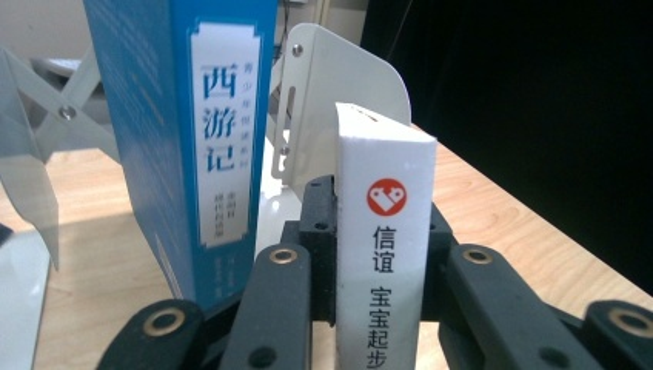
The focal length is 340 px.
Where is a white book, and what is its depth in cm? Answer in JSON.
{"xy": [387, 154], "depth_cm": 6.5}
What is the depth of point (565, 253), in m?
0.376
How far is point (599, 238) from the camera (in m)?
0.927
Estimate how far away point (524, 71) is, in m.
1.083
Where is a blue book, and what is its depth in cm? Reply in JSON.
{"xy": [184, 50], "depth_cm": 8.8}
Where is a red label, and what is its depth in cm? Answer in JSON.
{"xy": [387, 193], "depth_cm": 6.7}
